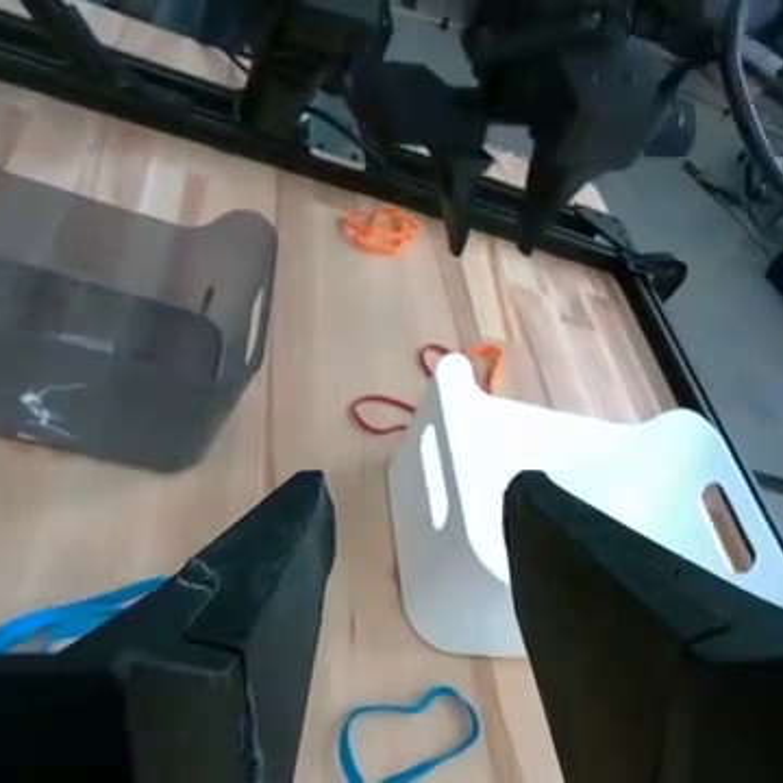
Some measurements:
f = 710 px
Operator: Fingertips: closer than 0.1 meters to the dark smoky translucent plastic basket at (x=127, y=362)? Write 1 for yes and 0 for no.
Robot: 0
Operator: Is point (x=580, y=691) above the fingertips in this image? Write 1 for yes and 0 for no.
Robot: 0
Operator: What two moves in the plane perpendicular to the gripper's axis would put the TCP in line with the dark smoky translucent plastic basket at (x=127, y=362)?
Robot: 0.109 meters left and 0.038 meters down
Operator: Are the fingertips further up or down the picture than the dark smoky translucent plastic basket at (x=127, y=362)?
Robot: down
